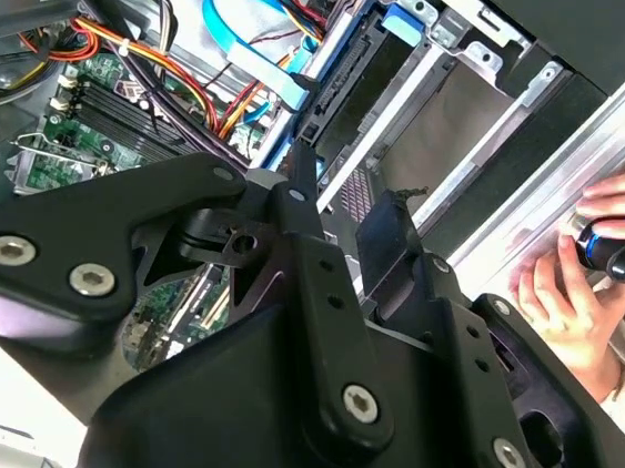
The disk at x=348, y=78 closer than the surface at x=91, y=282? -> No
How far is the surface at x=330, y=69 from me, looking through this camera? -> ~7.7 in
Camera distance of the surface at x=563, y=224? -> ~16.0 in
